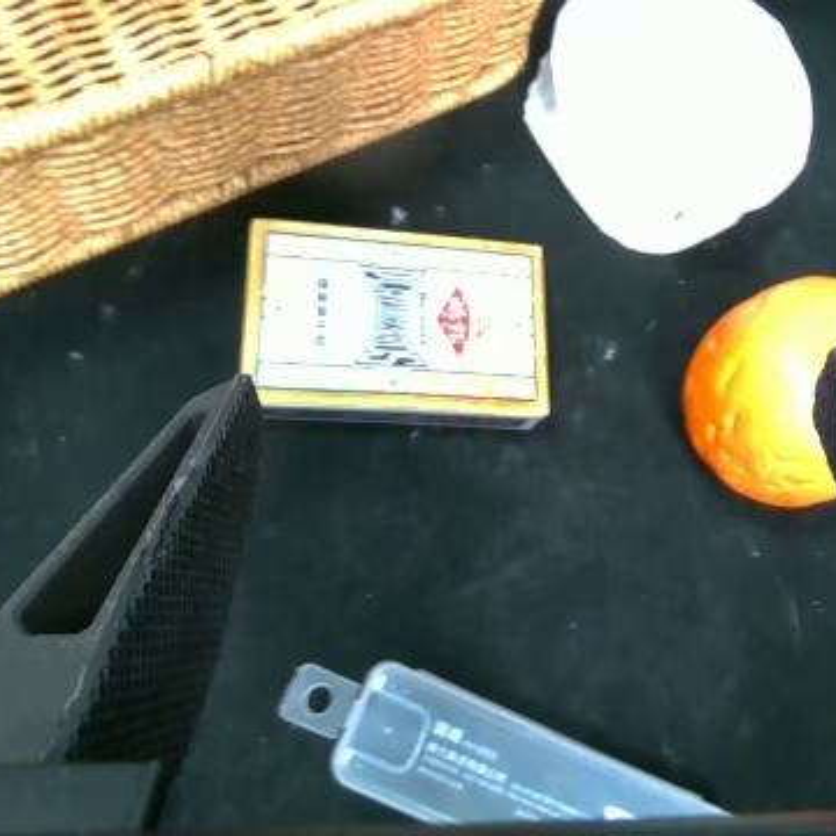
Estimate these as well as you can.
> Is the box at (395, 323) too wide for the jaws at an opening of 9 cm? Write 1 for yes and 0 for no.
0
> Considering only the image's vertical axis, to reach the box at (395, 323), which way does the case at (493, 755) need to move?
Up.
